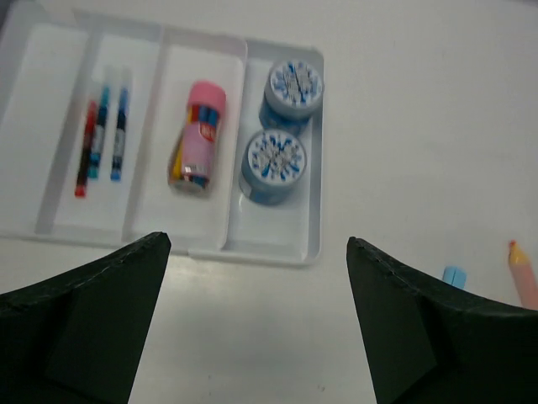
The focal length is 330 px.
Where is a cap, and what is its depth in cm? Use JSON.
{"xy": [206, 93], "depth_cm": 36.2}
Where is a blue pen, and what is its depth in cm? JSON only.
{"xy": [123, 93], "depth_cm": 38.2}
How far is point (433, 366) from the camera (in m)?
0.07
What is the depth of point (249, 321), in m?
0.35
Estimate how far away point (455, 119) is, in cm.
46.2
